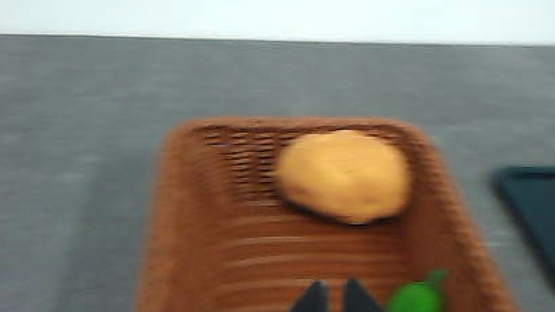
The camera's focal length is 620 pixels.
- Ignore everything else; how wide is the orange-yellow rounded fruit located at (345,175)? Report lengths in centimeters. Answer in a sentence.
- To grasp the orange-yellow rounded fruit located at (345,175), the gripper must open about 6.3 cm.
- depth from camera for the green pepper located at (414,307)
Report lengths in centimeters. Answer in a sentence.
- From the lens, the green pepper located at (414,307) is about 34.7 cm away.
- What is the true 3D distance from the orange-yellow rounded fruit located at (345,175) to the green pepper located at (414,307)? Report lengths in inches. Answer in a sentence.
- Taking depth into account, the orange-yellow rounded fruit located at (345,175) and the green pepper located at (414,307) are 4.2 in apart.
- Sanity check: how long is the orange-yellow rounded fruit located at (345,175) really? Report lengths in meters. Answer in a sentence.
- In real life, the orange-yellow rounded fruit located at (345,175) is about 0.096 m long.
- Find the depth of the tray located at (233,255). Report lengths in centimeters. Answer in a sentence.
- The tray located at (233,255) sits 42.1 cm from the camera.
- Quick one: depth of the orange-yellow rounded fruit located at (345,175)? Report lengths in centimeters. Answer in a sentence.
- Along the camera's viewing axis, the orange-yellow rounded fruit located at (345,175) is 41.7 cm out.
